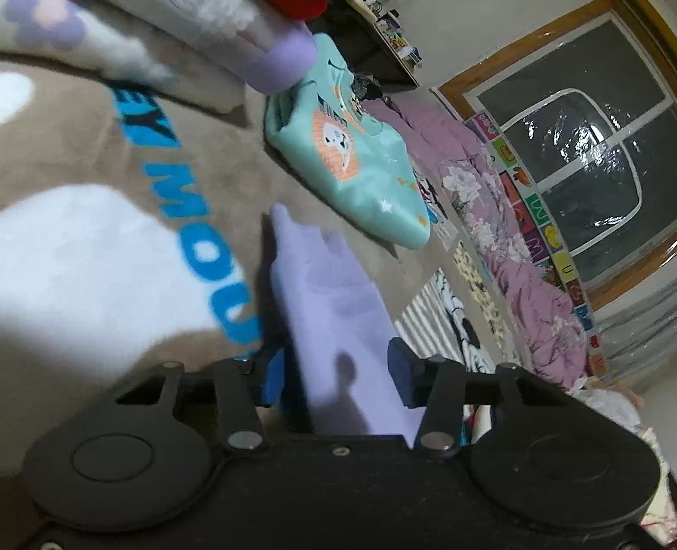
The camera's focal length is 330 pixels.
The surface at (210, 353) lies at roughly 0.12 meters from the camera.
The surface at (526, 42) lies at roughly 1.23 meters from the camera.
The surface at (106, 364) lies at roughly 0.08 meters from the camera.
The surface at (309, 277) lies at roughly 0.17 meters from the camera.
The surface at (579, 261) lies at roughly 1.42 meters from the camera.
